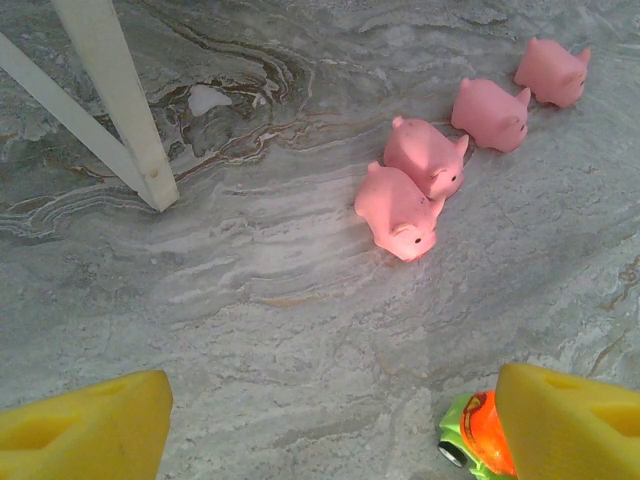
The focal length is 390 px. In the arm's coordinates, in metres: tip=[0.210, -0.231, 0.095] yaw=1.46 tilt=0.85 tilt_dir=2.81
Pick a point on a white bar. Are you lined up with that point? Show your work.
White bar: at (90, 20)
Going straight down, the gripper lands at: (284, 391)
Offset right in the image ≈ -0.060 m
Offset up in the image ≈ 0.075 m
Image right, in the arm's axes = (cos(yaw), sin(yaw)) = (cos(1.46), sin(1.46)) = (0.111, 0.994)
Image up, in the arm's axes = (-sin(yaw), cos(yaw)) = (-0.994, 0.111)
Move = offset right × image right + offset up × image up = -0.060 × (0.111, 0.994) + 0.075 × (-0.994, 0.111) = (-0.081, -0.051) m
New position = tip + move = (0.210, -0.231) + (-0.081, -0.051) = (0.129, -0.282) m
Distance to move = √((-0.081)² + (-0.051)²) = 0.096 m
Lined up (within 0.02 m)? 0.096 ≥ 0.02, so no
